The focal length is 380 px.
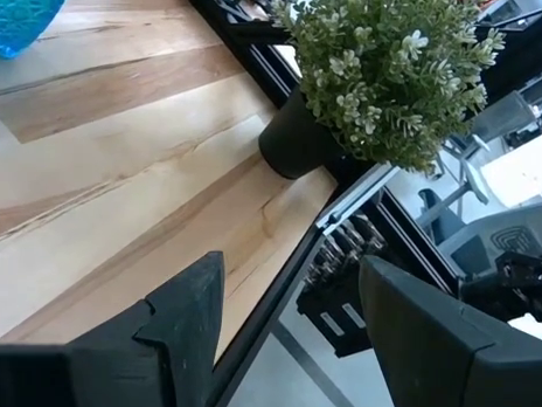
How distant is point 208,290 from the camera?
0.266 feet

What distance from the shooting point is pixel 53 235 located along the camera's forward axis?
214mm

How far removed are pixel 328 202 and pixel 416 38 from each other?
0.224m

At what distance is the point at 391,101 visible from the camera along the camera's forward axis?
29.9 centimetres

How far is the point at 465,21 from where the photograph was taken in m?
0.284

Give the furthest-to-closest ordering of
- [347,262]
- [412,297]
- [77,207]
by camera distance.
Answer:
[347,262]
[77,207]
[412,297]

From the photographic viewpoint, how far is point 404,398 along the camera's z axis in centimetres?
8.0

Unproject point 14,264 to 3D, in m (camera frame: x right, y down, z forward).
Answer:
(-0.134, 0.032, 0.193)

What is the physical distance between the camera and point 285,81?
0.492m

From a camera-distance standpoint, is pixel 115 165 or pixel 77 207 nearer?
pixel 77 207

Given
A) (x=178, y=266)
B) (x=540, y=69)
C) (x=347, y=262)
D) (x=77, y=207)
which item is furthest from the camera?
(x=347, y=262)

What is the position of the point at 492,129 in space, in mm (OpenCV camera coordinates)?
(2491, -835, 4295)

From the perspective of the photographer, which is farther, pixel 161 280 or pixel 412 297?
pixel 161 280

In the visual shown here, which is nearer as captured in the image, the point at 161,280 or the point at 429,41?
the point at 161,280

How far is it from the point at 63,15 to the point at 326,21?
0.215 metres

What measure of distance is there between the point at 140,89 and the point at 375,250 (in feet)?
1.167

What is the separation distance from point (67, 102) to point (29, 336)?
164 millimetres

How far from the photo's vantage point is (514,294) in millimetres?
462

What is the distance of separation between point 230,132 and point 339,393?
1.407m

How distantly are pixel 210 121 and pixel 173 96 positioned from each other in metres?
0.042

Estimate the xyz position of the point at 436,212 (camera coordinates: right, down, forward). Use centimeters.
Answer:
(76.5, 4.1, 176.5)

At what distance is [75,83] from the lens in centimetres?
28.0

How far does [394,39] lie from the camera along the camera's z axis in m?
0.291
